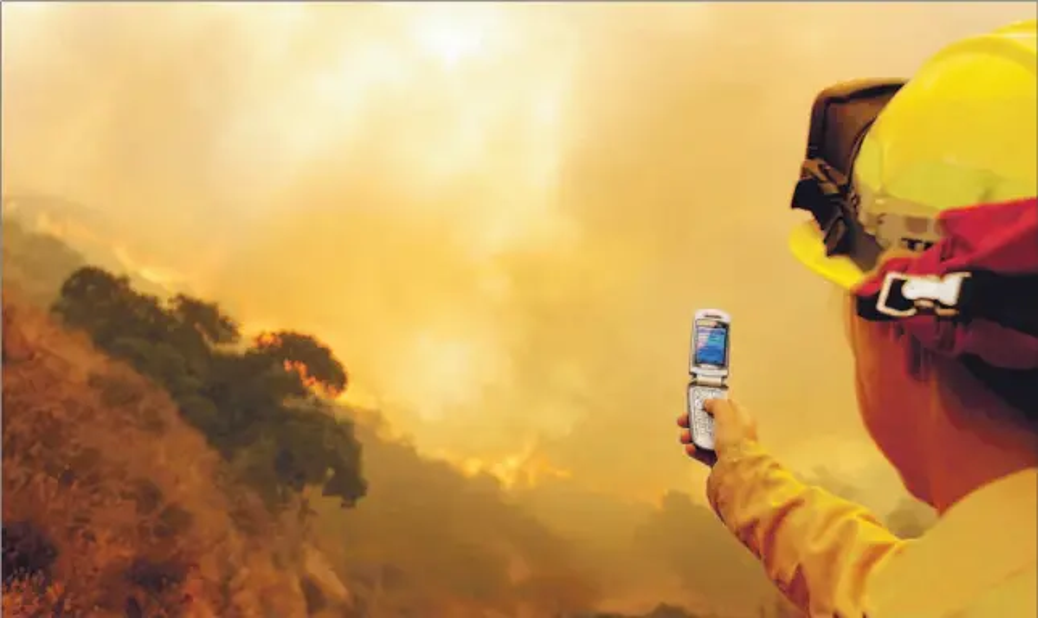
**Question:** What's the length of the vector from the yellow helmet near (916, 153) to the goggles on helmet near (839, 163)?
a) 0.12 m
b) 0.23 m
c) 0.43 m
**Answer:** a

